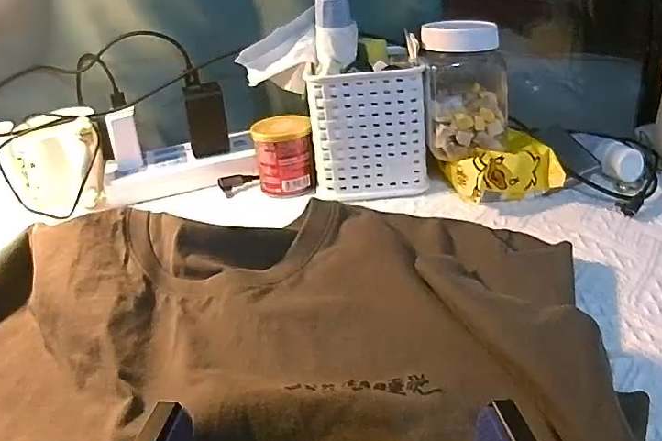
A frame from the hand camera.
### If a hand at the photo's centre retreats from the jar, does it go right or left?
Left.

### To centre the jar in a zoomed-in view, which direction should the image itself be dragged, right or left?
Left.

